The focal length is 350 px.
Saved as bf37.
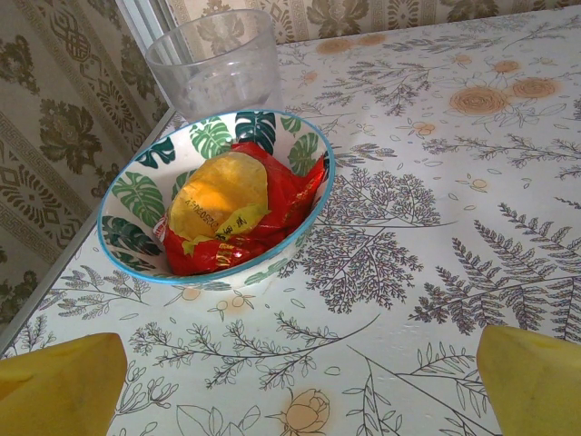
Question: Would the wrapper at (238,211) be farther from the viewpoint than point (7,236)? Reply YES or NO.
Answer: NO

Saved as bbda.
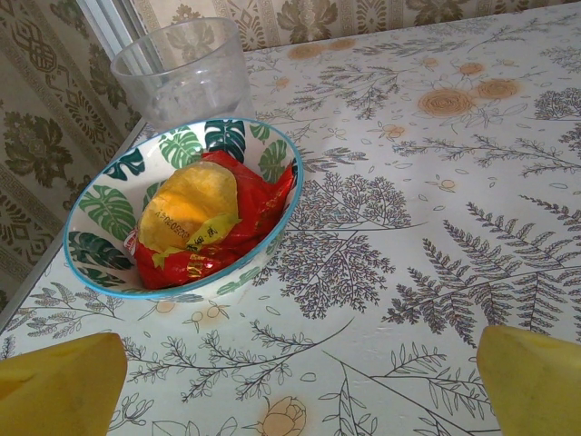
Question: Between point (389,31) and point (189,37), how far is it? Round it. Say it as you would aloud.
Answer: twenty-three centimetres

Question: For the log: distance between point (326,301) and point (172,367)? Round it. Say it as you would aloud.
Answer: eight centimetres

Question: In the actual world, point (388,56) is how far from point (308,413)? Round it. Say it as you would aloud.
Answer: thirty-two centimetres

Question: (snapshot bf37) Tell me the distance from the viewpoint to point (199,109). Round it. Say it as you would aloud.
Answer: twenty-two centimetres

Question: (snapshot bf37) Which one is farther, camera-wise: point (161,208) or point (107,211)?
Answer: point (161,208)

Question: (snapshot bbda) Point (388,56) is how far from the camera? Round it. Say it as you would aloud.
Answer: thirty-four centimetres

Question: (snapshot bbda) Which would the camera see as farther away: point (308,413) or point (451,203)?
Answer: point (451,203)

